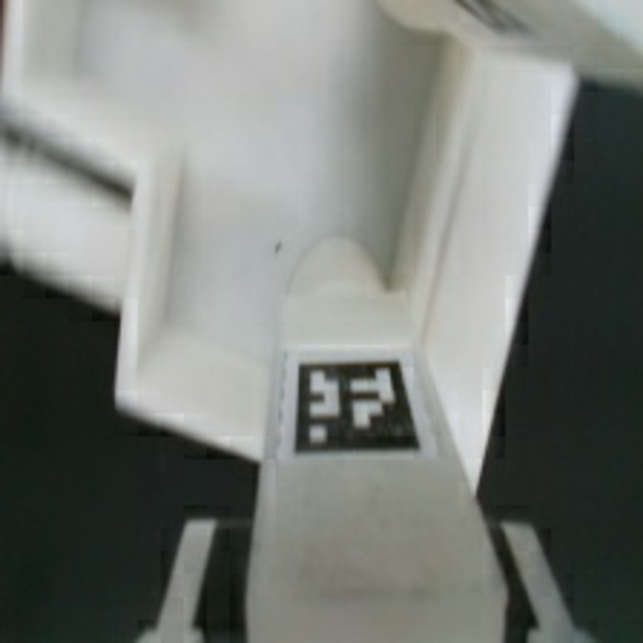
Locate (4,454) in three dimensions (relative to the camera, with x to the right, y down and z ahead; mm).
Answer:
(-101, 25, 143)

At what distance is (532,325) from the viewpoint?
0.14 metres

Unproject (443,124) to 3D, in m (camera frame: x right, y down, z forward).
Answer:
(0.029, -0.026, 0.111)

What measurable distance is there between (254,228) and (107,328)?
0.05 metres

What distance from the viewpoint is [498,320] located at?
0.369ft

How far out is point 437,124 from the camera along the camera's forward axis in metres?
0.12

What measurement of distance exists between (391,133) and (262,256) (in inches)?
1.69

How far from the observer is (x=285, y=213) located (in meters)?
0.13

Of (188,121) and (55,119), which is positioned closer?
(55,119)

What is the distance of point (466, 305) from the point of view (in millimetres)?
112

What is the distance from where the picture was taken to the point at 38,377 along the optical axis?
13.9 centimetres

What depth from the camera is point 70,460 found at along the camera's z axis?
144 millimetres

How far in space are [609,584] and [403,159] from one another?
0.11 meters

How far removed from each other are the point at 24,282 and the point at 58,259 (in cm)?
2.8

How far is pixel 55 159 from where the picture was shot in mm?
125

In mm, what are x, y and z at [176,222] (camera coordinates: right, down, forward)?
(-44, -15, 132)

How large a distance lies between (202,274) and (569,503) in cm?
12.7

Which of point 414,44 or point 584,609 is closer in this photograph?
point 414,44

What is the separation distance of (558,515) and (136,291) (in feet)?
0.45

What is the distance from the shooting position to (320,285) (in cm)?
12.7

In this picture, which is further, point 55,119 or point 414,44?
point 414,44

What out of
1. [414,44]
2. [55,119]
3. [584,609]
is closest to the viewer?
[55,119]

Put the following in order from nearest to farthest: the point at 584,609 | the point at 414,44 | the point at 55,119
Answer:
the point at 55,119
the point at 414,44
the point at 584,609
